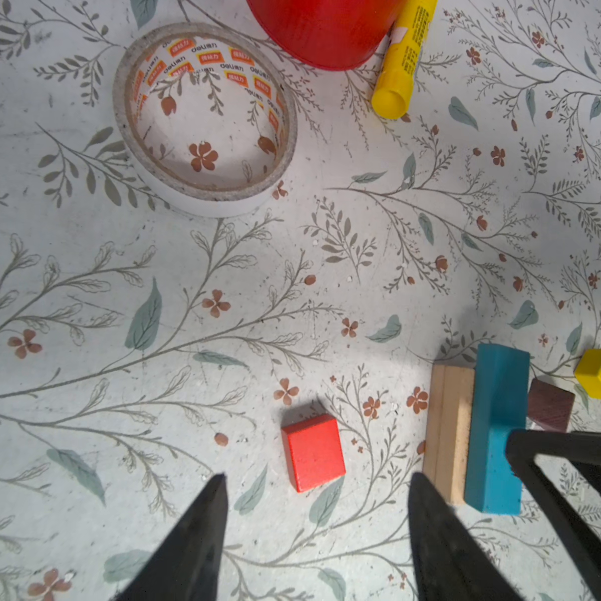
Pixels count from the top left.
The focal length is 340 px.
The remaining forward travel before the fingers are even with the tape roll @ x=205, y=118 is 160 mm.
To touch the yellow marker @ x=400, y=63, the robot must shift its gripper 59 mm to the right, 118 mm up and 202 mm forward.
In this image, the tape roll @ x=205, y=118 sits on the gripper's left.
To line the gripper up with the tape roll @ x=205, y=118 in its own frame, it must move 88 mm up.
